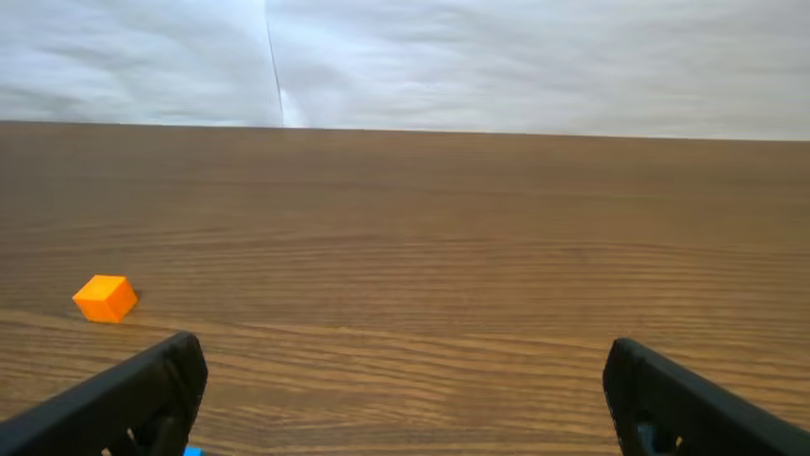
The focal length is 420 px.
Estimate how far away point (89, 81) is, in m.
0.623
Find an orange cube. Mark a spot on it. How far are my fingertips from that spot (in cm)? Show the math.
Where the fingertips would meet: at (404, 359), depth ≈ 9.9 cm
Orange cube: at (105, 297), depth ≈ 31.7 cm
Forward = object depth − fingertip depth = 31.7 − 9.9 = 21.8 cm
Right of the fingertips ≈ -23.0 cm
Down from the fingertips ≈ 1.9 cm
Total distance = √(forward² + right² + down²) = √(21.8² + (-23.0)² + 1.9²) = 31.7 cm
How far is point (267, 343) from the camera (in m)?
0.307
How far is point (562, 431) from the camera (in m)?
0.252
